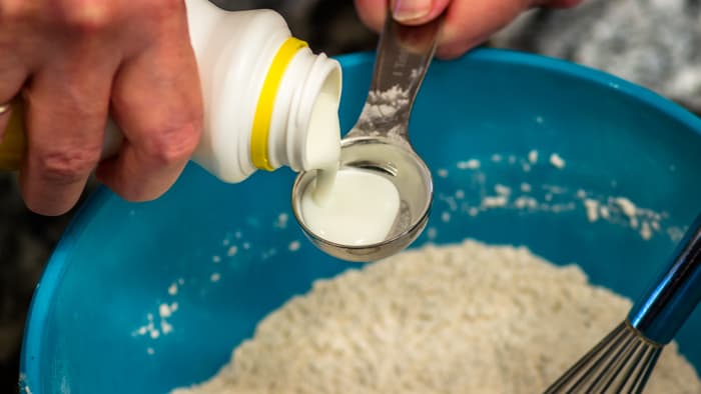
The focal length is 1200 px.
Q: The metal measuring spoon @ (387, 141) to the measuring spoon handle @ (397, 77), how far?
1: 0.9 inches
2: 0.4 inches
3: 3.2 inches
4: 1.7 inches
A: 1
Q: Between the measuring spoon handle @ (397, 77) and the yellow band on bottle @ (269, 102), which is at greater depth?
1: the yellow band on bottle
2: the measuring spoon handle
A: 2
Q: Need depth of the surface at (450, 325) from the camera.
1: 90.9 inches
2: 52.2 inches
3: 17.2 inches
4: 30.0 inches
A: 3
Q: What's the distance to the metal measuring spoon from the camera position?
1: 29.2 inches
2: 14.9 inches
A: 2
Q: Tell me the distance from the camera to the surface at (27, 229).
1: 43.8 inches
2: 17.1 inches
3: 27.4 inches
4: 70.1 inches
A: 2
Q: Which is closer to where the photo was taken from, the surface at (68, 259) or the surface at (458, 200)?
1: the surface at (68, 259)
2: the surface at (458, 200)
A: 1
